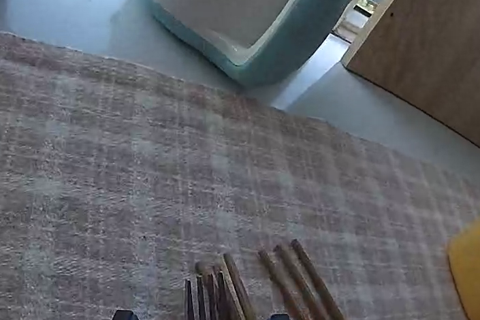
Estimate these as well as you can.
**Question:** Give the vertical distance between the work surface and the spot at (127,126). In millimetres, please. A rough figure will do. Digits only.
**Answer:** 0

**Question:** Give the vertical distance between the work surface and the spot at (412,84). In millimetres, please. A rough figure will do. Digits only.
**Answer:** 24

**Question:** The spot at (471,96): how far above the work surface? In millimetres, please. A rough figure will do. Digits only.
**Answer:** 58

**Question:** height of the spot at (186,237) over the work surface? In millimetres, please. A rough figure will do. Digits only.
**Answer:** 0

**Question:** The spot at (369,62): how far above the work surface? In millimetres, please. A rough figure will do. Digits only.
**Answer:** 19

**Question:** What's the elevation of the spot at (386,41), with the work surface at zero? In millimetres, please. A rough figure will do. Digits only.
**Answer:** 51

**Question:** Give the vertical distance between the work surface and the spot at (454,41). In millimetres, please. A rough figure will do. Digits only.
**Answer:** 102

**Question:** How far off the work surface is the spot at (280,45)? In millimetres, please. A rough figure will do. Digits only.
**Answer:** 61

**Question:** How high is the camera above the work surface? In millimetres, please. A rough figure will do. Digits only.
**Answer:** 165

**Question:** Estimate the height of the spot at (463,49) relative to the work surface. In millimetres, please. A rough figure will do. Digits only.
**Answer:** 101

